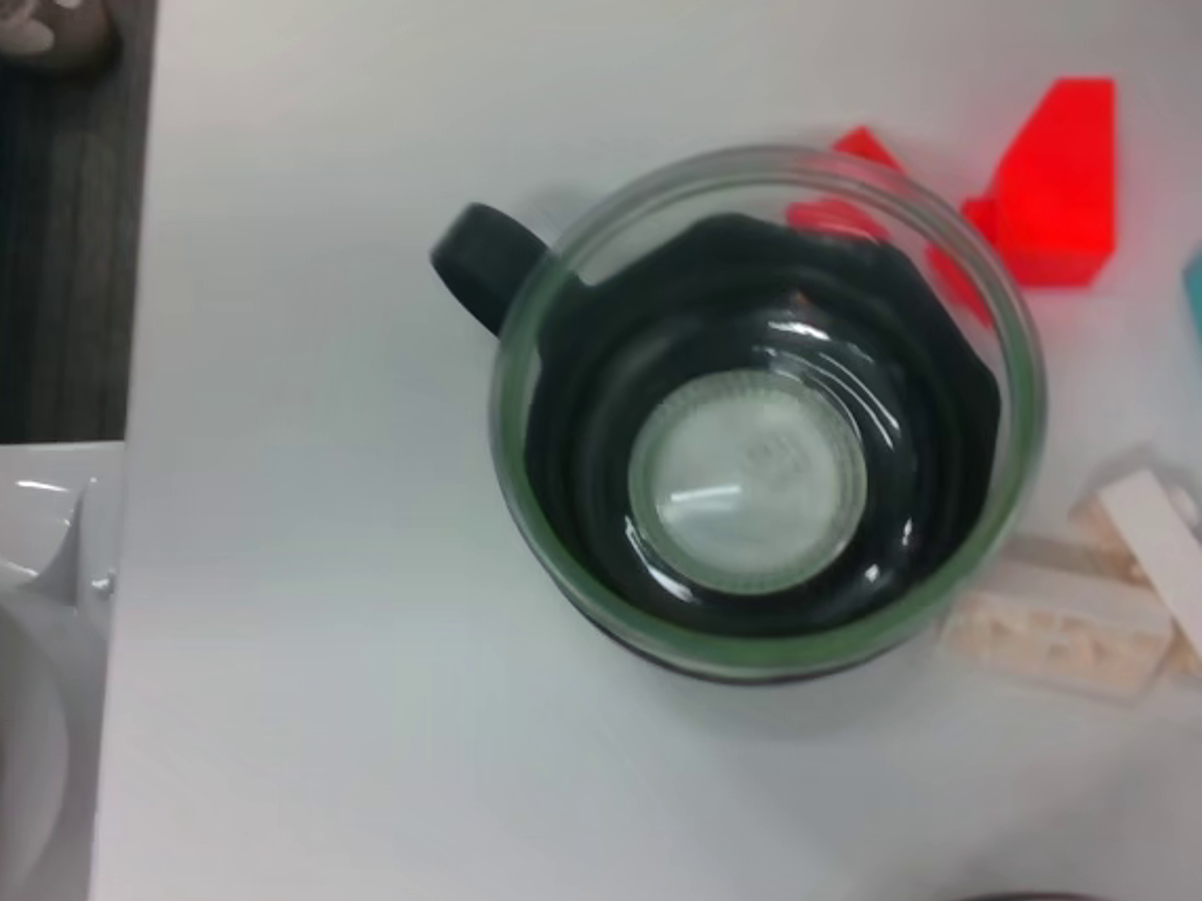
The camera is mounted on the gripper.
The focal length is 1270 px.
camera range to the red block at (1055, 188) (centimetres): 21.2
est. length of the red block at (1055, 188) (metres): 0.033
